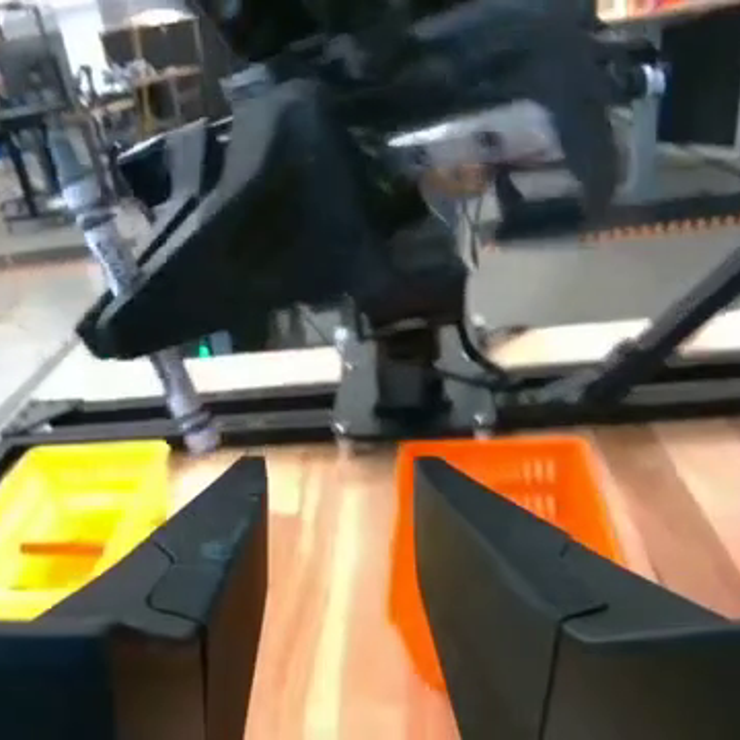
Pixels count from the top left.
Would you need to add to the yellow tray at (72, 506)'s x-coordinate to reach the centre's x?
yes
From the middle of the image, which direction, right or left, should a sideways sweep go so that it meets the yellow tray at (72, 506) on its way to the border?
left
